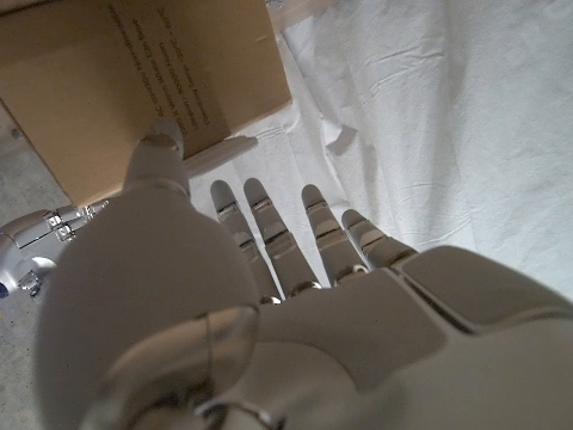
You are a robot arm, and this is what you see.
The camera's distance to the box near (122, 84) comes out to 135 millimeters.
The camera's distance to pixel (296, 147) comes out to 709 millimeters.
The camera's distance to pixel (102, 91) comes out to 131 millimeters.
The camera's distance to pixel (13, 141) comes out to 432 millimeters.
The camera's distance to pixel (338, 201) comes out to 748 millimeters.
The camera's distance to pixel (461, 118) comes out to 568 millimeters.
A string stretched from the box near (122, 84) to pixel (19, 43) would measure 43 millimeters.
